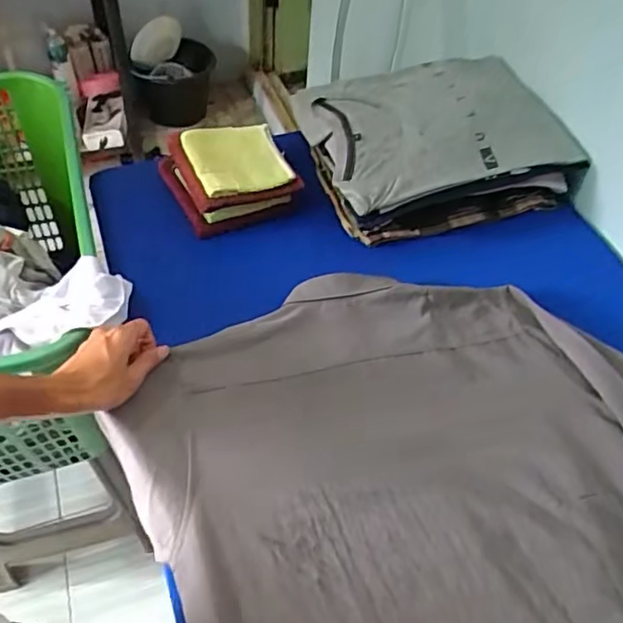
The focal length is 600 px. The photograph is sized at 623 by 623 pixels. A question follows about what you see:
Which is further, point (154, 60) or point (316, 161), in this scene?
point (154, 60)

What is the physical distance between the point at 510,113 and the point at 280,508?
0.60 meters

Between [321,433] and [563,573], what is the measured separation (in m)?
0.25

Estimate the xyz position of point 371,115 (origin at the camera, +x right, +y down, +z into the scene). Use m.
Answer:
(0.082, -0.268, 0.826)

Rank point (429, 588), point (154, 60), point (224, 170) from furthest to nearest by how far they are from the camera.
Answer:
point (154, 60) → point (224, 170) → point (429, 588)

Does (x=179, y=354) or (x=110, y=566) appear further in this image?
(x=110, y=566)

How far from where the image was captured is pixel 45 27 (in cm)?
194.7

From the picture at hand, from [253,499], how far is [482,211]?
510 mm

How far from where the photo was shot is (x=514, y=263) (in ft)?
2.78

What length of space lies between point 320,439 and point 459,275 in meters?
0.36

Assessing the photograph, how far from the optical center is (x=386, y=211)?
760 millimetres

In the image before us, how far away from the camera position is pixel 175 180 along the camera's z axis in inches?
33.24

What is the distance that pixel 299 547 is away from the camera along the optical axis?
536 millimetres

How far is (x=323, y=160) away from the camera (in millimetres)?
862

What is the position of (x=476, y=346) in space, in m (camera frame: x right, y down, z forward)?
(0.192, 0.041, 0.702)

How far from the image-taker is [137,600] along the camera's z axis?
47.73 inches

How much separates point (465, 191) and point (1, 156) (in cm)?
76.7

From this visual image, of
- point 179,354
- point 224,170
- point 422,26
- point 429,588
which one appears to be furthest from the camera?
point 422,26

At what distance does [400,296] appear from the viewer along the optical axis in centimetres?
72.4

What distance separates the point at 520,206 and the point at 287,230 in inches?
12.96

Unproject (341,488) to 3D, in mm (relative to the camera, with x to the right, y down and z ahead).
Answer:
(28, 165, 562)

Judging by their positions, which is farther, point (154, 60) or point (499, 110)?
point (154, 60)

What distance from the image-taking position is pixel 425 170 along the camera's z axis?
778 mm
